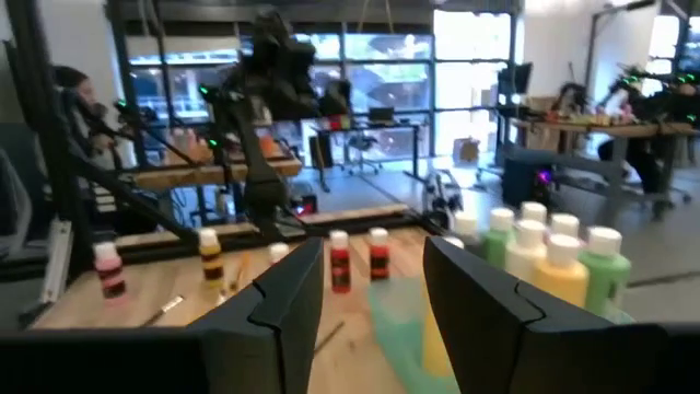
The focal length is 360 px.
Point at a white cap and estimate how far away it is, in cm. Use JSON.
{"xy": [604, 236], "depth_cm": 35.8}
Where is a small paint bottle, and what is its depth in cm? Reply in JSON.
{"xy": [339, 235], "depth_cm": 56.9}
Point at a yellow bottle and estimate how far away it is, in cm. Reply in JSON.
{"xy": [560, 274], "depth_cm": 34.5}
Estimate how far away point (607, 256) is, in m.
0.358
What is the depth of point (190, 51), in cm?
412.1
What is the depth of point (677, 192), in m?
3.448
